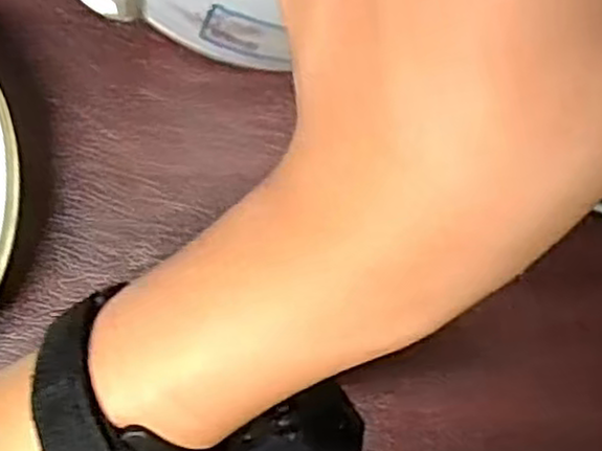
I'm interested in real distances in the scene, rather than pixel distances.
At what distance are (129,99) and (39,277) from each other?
0.296 feet

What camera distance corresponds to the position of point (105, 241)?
1.123ft

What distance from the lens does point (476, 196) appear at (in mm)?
156

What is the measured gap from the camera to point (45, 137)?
35.2 centimetres

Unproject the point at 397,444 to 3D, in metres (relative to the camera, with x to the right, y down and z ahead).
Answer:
(0.040, 0.093, 0.332)

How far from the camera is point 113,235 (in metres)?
0.343

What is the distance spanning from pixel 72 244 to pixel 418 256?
0.715 ft

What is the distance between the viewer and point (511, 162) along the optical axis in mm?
152

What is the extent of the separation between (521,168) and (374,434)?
0.671 feet

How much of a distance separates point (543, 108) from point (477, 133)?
0.011 m

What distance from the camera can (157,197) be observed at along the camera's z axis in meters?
0.346

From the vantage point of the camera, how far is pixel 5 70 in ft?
1.171

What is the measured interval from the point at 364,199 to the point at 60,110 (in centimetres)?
23.6

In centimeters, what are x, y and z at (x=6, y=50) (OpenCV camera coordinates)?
(-13.9, -8.3, 35.9)

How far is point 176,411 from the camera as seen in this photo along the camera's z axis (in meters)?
0.185

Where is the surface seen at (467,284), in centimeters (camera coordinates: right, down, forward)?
(3.3, 1.3, 16.9)

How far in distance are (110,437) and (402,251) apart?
8.7 cm

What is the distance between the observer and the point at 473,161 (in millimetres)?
151
